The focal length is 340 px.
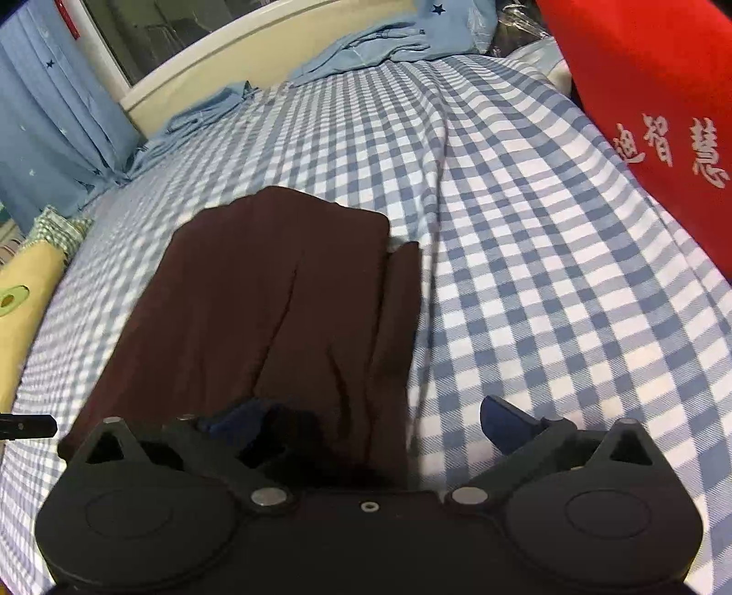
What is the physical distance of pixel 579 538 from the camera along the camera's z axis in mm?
39

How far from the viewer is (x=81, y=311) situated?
500mm

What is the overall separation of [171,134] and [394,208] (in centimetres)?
108.6

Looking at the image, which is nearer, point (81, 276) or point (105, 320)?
point (105, 320)

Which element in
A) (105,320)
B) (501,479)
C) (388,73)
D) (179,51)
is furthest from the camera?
(179,51)

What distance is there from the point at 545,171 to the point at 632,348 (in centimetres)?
21.1

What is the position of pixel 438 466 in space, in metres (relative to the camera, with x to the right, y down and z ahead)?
(0.041, 0.091, 0.189)

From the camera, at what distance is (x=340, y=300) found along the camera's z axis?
23.5 cm

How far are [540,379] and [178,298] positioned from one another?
28.8 centimetres

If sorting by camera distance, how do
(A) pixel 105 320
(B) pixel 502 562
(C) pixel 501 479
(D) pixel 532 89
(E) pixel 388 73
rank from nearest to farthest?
(B) pixel 502 562, (C) pixel 501 479, (D) pixel 532 89, (A) pixel 105 320, (E) pixel 388 73

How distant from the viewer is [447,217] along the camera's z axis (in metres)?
0.309

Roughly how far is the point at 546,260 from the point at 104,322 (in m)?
0.597

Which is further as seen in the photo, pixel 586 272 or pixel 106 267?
pixel 106 267

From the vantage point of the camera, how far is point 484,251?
272mm

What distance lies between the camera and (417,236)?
29.1 cm

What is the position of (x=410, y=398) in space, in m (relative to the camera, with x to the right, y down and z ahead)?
(0.024, 0.052, 0.208)

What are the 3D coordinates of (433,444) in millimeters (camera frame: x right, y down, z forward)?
(39, 79, 199)

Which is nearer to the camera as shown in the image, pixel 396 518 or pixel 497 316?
pixel 396 518

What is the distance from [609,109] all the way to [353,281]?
0.314 meters

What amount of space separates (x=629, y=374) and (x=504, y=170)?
0.247m

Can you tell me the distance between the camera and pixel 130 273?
483mm

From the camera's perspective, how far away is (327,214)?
0.286m

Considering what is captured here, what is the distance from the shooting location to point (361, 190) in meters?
0.380
